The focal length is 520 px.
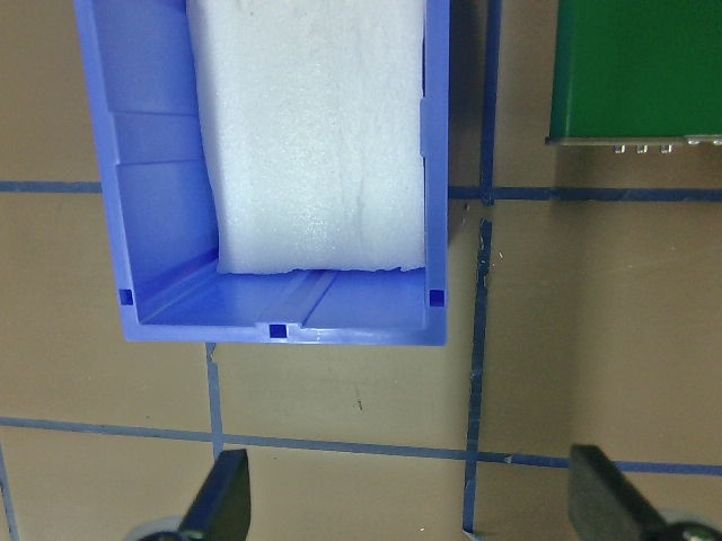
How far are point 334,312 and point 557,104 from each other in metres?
0.196

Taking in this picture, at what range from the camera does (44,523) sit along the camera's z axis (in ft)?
1.813

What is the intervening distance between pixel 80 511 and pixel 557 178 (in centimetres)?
56.6

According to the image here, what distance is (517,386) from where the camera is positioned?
17.78 inches

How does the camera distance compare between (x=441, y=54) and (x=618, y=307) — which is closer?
(x=441, y=54)

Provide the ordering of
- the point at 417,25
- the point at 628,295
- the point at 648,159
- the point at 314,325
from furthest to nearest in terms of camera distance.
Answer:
the point at 628,295
the point at 648,159
the point at 417,25
the point at 314,325

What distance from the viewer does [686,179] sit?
0.395 m

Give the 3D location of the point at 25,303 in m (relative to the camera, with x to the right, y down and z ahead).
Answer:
(-0.317, 0.029, 0.489)

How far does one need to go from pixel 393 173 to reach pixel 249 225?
4.70 inches

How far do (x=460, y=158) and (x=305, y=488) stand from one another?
33.9 centimetres

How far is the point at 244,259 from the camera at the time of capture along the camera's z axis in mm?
418

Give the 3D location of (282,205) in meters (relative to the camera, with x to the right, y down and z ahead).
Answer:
(-0.063, -0.052, 0.404)

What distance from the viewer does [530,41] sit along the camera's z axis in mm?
384

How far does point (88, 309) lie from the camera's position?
482 millimetres

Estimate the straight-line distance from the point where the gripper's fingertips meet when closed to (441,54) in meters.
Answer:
0.201

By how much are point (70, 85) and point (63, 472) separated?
37.9 cm

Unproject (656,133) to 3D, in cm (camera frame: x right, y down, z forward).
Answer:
(18.1, -8.7, 32.4)

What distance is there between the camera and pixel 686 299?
417 mm

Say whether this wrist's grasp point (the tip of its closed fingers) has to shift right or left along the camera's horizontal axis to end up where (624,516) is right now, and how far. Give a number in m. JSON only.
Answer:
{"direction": "right", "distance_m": 0.044}

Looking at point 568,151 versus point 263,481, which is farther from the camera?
point 263,481

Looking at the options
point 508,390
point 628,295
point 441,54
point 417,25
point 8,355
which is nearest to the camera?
point 441,54

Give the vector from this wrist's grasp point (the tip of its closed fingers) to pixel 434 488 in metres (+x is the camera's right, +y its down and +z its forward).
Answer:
(0.053, 0.143, 0.326)

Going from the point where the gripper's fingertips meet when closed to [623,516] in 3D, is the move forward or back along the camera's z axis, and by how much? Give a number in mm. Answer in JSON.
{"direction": "back", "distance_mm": 47}

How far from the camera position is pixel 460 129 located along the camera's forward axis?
40.5 cm

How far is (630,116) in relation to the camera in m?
0.324

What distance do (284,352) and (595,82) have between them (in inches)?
12.64
